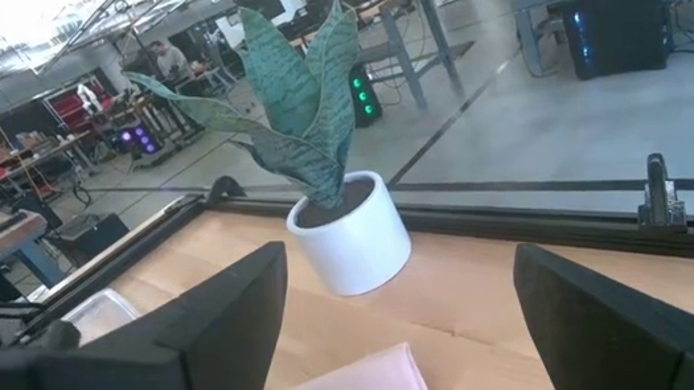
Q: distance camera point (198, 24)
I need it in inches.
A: ~150.0 inches.
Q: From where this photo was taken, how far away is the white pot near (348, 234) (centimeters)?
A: ~35.1 centimeters.
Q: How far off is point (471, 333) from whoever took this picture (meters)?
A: ~0.284 meters.
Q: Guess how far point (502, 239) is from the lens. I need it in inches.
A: ~13.9 inches.
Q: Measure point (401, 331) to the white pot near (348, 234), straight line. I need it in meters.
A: ~0.087 meters.
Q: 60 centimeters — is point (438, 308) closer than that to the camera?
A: Yes.
